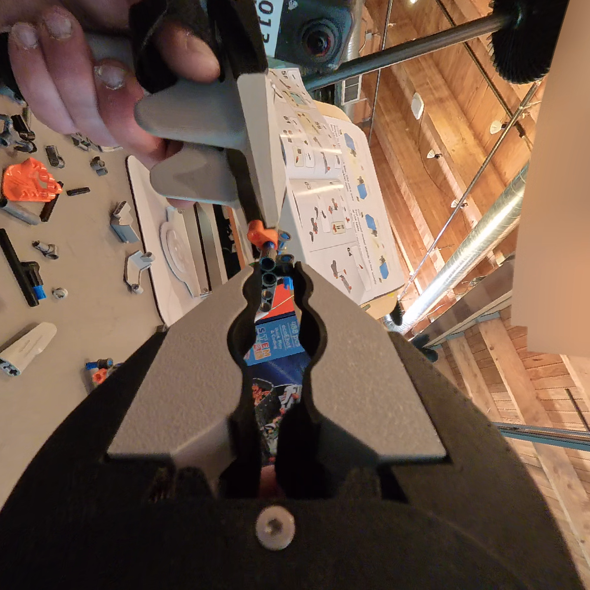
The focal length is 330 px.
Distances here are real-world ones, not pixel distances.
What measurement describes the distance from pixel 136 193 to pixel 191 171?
255 millimetres

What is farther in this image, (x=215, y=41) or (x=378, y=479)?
(x=215, y=41)

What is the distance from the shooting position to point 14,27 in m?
0.144

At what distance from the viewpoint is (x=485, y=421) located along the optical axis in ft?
0.235

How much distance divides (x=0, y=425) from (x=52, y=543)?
0.497 ft

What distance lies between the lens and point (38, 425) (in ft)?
0.573

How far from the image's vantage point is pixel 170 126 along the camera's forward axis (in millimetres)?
140

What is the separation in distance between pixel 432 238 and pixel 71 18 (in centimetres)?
529.5

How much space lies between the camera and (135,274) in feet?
1.080

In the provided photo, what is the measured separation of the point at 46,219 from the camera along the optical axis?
220mm

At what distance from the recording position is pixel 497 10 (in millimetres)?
1197

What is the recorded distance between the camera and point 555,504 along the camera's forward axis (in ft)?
14.464

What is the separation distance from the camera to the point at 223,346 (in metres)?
0.088

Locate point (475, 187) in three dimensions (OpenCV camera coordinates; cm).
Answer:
(202.0, -121.3, 388.3)

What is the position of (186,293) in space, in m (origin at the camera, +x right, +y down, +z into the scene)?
(-0.156, -0.002, 0.462)

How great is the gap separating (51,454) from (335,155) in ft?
1.597

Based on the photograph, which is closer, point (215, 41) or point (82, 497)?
point (82, 497)

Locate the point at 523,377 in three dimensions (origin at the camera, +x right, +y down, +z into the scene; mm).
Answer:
(2840, 1035, 4329)

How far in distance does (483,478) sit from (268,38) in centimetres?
26.1

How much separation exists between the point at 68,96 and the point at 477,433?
0.210 meters
